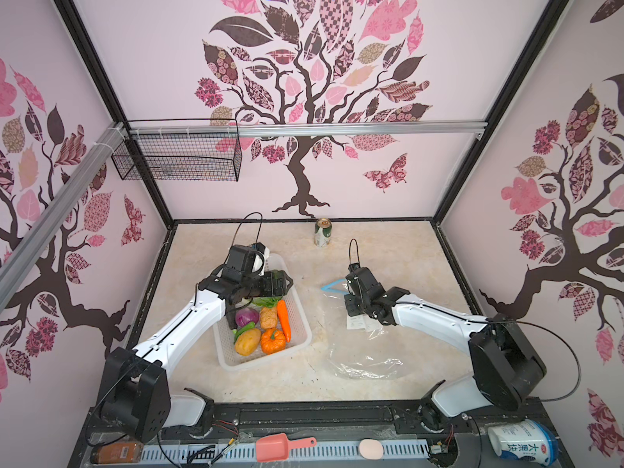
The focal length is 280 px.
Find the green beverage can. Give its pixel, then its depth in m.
(322, 232), 1.067 m
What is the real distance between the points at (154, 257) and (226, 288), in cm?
72.7
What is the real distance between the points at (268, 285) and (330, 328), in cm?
31.2
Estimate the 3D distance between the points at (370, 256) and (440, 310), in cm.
57.3
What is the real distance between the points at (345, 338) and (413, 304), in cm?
34.9
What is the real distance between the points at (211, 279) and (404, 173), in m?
0.884
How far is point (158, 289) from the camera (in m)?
1.031
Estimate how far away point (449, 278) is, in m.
1.052
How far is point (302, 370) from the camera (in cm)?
84.9
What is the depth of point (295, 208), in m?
1.236
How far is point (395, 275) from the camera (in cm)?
104.9
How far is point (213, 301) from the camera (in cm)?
56.1
